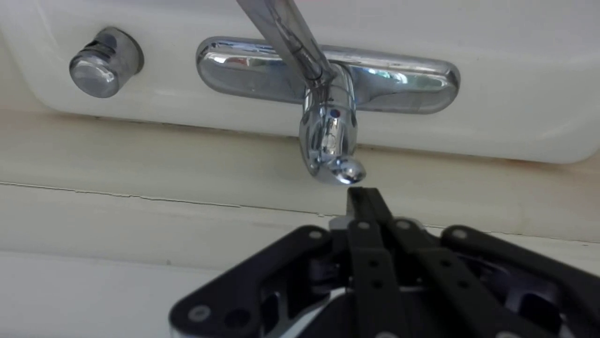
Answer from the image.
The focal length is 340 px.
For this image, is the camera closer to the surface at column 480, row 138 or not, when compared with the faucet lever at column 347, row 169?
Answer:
no
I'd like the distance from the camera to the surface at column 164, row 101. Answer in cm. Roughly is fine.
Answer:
Its depth is about 37 cm.
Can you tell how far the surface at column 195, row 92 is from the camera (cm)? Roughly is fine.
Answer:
The depth is 36 cm.
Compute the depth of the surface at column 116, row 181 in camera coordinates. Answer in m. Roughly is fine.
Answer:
It's roughly 0.37 m from the lens.
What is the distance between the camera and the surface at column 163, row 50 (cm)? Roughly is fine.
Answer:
It's about 34 cm away.
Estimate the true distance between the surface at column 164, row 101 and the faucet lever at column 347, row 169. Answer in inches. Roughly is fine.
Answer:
10 in or so.
